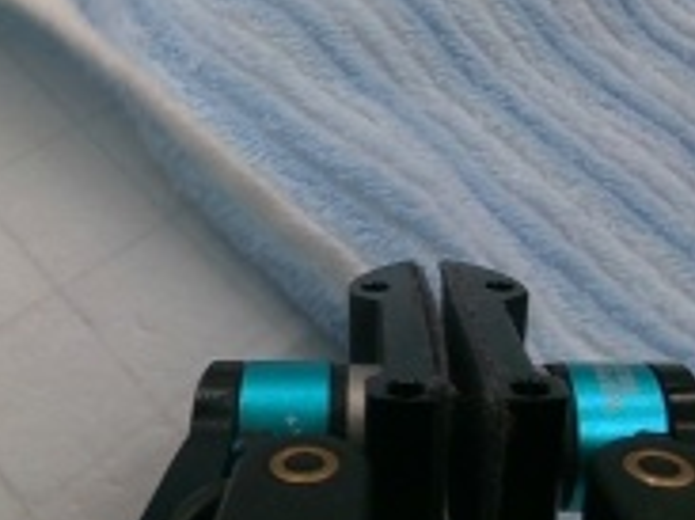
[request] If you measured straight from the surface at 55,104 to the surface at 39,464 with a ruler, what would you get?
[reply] 0.06 meters
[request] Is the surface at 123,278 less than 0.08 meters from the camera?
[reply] nope
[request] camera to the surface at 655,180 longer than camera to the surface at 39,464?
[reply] yep
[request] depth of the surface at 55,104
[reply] 0.13 meters
